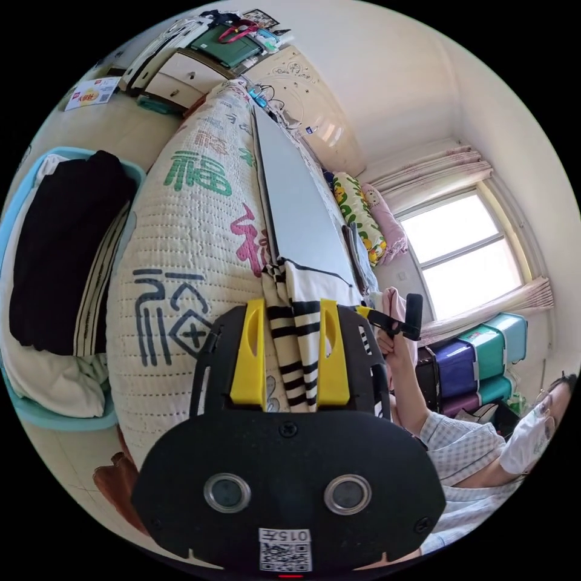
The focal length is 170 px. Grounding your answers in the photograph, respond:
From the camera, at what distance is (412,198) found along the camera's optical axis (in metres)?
1.978

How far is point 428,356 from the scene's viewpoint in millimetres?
1299

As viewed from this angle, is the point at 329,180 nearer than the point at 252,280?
No

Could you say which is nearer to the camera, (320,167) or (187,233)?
(187,233)

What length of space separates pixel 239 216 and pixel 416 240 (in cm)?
296.7

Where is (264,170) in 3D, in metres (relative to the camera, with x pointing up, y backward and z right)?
(0.329, -0.362, -0.076)

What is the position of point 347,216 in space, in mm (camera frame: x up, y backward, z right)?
(918, -1742, 599)

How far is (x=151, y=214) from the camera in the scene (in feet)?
0.476

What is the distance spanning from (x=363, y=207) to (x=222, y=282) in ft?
6.954

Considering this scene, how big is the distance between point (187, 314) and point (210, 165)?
275 mm

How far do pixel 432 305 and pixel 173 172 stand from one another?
2717 millimetres

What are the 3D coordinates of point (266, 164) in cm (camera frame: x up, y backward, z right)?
(37.8, -38.9, -7.8)

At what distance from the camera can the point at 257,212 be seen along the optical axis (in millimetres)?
298

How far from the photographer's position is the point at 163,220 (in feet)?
0.492

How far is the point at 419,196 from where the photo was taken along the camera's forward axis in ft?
6.283

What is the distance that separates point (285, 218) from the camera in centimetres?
35.4

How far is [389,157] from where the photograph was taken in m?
2.129

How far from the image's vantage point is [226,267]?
0.194 m

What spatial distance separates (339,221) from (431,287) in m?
1.984

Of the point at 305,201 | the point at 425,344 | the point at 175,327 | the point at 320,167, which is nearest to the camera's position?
the point at 175,327

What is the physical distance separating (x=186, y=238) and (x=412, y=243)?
9.960ft

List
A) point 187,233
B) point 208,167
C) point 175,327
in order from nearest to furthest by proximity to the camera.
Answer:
point 175,327, point 187,233, point 208,167

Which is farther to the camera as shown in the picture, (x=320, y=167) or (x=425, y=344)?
(x=320, y=167)
